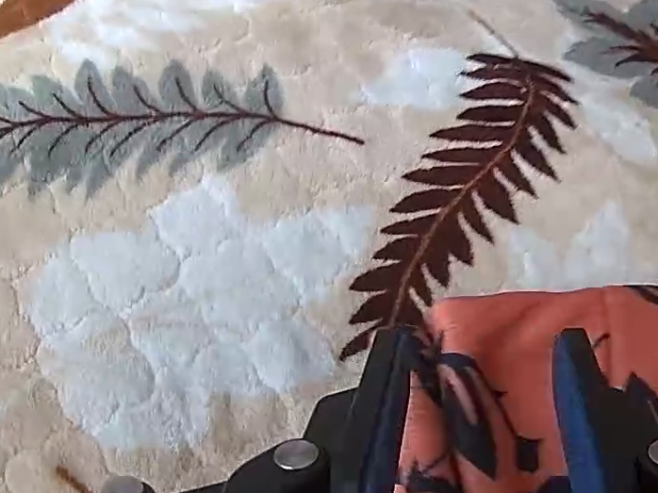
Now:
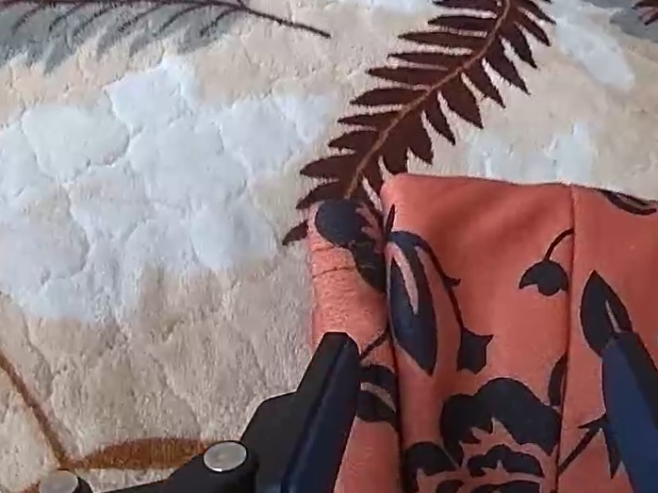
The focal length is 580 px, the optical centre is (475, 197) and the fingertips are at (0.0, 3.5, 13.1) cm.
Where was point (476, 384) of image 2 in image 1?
[534, 484]
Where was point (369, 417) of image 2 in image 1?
out of view
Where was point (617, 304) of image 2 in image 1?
[656, 399]
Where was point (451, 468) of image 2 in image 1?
out of view
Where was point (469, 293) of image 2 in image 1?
[517, 402]
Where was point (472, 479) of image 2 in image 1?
out of view
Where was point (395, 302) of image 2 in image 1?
[452, 417]
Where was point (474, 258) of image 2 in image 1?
[519, 370]
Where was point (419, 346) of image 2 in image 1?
[478, 455]
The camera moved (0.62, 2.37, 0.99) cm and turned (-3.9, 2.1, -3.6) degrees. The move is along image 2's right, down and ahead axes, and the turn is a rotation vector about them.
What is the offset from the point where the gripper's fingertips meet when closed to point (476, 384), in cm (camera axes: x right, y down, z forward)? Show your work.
In image 1: (534, 484)
Lens distortion: too large to triangulate
Estimated depth ~ 13.3 cm
Right of the camera = (x - centre x) * depth / focal length = (476 - 475) * 13.3 / 580 = 0.0 cm
Down from the camera = (y - centre y) * depth / focal length = (384 - 197) * 13.3 / 580 = 4.3 cm
Offset = (right, down, depth) - fingertips = (0.0, 4.3, 13.3) - (0.0, 3.5, 13.1) = (0.0, 0.8, 0.2) cm
If I closed now, would that point be between the fingertips? maybe
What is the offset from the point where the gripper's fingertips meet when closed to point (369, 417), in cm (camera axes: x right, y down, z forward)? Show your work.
In image 1: out of view, so can't triangulate
Estimated depth ~ 12.0 cm
Right of the camera ~ -2.4 cm
Down from the camera ~ 4.8 cm
Offset = (right, down, depth) - fingertips = (-2.4, 4.8, 12.0) - (0.0, 3.5, 13.1) = (-2.4, 1.3, -1.1) cm
If I closed now, would that point be between the fingertips? maybe
